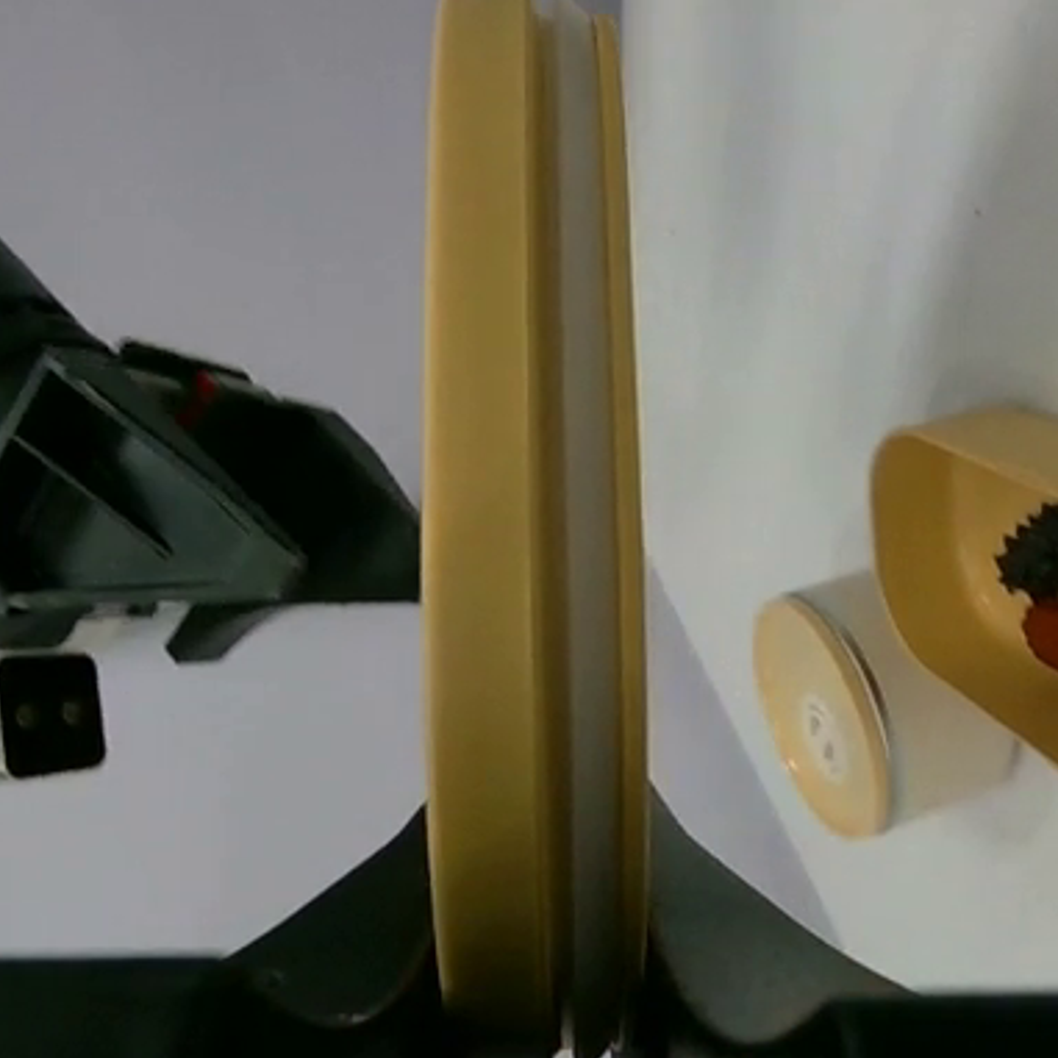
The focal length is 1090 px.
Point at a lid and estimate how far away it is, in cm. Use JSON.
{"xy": [817, 692], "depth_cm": 48.1}
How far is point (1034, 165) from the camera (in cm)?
34.8
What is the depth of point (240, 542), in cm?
25.5
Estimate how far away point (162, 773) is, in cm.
84.8
